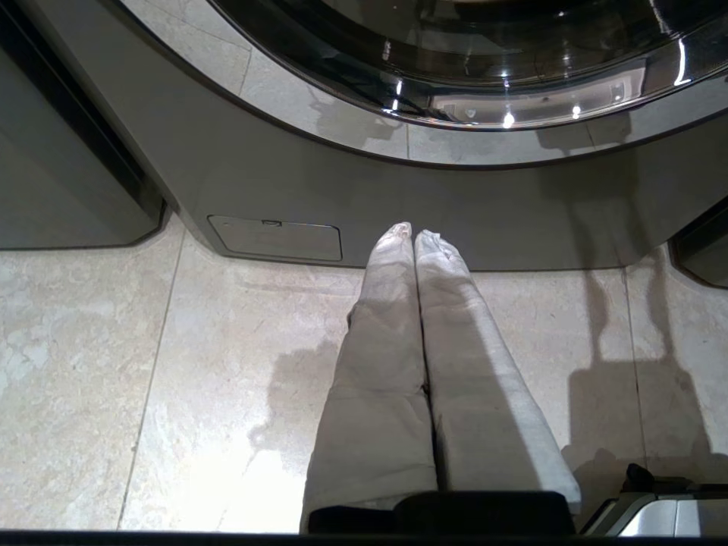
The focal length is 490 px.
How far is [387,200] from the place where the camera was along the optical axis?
21.48 inches

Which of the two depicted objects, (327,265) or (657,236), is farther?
(327,265)

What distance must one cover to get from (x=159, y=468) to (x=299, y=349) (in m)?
0.240

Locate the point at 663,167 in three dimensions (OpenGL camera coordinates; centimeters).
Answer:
(28.9, 10.1, -48.1)

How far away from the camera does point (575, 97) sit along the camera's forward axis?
38.7 centimetres

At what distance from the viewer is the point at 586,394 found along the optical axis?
2.271 feet

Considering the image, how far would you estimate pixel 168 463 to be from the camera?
2.175 feet

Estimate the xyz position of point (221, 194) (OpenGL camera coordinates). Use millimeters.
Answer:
(-159, 88, -564)

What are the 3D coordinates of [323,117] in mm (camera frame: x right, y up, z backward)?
(-32, 125, -407)

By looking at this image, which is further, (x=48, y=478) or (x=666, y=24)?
(x=48, y=478)

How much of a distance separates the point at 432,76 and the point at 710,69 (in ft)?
0.650

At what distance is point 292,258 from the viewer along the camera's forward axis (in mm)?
732

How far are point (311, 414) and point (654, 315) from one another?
0.520 meters

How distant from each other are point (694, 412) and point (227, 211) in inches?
26.74

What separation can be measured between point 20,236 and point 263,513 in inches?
20.37

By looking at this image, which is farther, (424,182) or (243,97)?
(424,182)

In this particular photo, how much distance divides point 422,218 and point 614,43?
27.2 cm

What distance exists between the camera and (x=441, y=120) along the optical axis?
40.2cm

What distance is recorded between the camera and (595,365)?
27.85 inches

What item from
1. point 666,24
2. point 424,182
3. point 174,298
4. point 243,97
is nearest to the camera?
point 666,24

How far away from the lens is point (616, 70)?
368mm

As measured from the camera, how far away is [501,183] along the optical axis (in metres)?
0.502

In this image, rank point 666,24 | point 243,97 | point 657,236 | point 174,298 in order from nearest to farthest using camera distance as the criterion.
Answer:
point 666,24 < point 243,97 < point 657,236 < point 174,298
